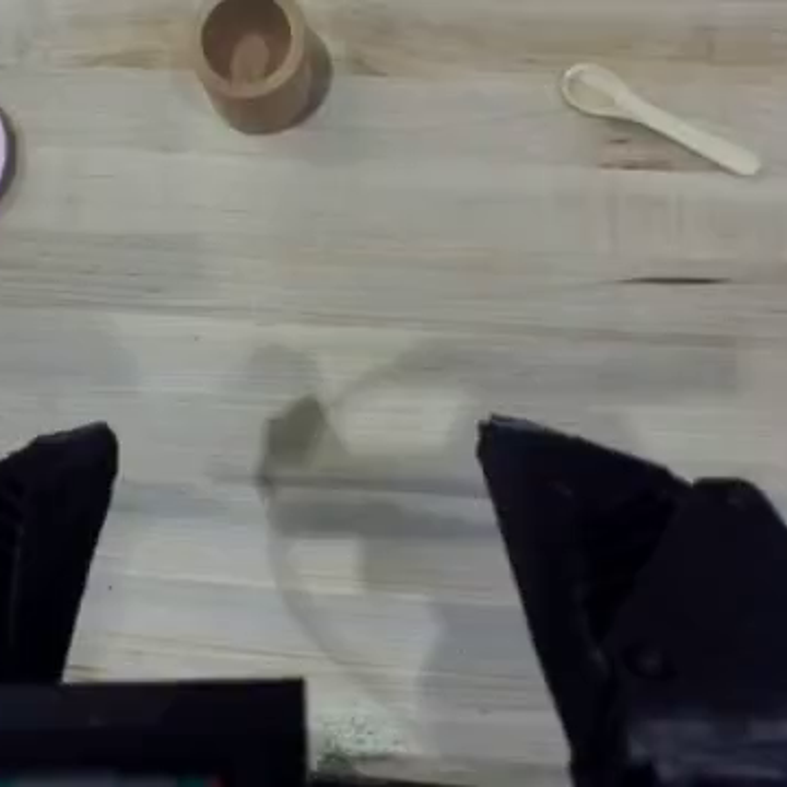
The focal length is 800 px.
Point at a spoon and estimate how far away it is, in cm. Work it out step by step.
Location: (659, 116)
Edge pixels: (563, 78), (760, 158)
Size in the image = √((760 - 563)² + (158 - 78)²) = 213 px
True size ≈ 10.9 cm
Distance = focal length · true size / size in the image = 800 · 10.9 / 213 = 40.9 cm
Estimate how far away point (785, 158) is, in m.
0.419
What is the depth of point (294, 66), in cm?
38.0
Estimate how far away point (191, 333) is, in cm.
44.1
